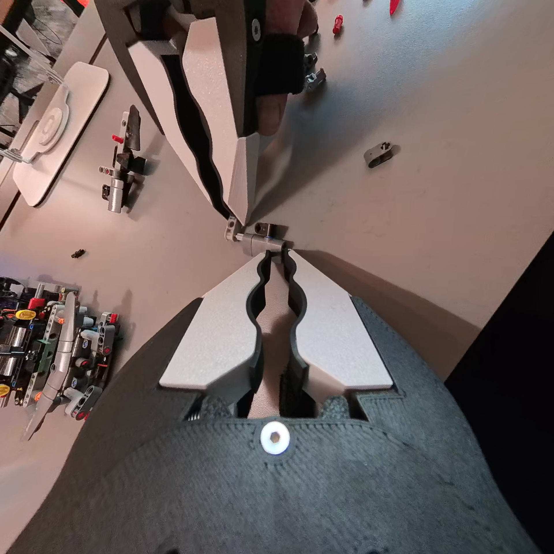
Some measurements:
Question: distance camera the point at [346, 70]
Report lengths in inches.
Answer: It's roughly 6.5 inches from the lens.

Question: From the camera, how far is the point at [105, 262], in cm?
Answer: It's 24.0 centimeters away.

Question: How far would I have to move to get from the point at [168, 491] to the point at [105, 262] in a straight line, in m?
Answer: I get 0.259 meters.

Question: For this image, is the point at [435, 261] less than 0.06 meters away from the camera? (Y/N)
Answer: N

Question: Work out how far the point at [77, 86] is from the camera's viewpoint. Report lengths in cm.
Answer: Its depth is about 36.2 centimeters.

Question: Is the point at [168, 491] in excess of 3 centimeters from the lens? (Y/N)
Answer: Y

